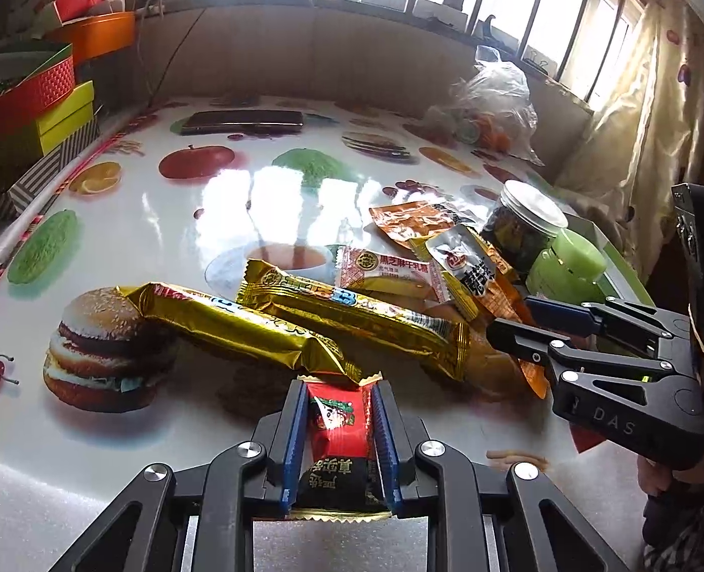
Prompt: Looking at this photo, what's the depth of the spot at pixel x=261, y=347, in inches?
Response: approximately 5.3 inches

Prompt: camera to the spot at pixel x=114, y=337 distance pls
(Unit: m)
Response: approximately 0.137 meters

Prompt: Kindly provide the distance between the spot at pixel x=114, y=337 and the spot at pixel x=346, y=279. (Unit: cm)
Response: approximately 14.3 centimeters

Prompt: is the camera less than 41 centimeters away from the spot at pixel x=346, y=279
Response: yes

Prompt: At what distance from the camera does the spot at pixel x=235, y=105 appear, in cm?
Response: approximately 42.7 centimeters

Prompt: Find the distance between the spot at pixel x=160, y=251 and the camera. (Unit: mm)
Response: approximately 186 millimeters

